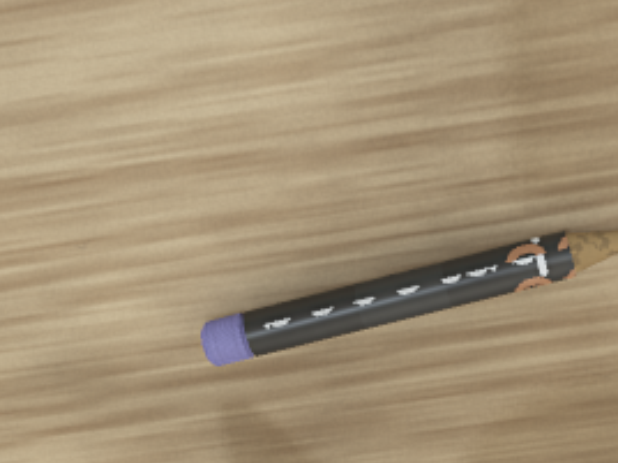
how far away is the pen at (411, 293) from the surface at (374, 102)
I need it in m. 0.04 m.
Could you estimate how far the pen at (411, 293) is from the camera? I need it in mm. 212 mm.
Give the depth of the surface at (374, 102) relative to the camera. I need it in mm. 207 mm.
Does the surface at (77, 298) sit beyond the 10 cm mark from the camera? Yep.
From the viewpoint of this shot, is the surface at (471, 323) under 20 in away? Yep.
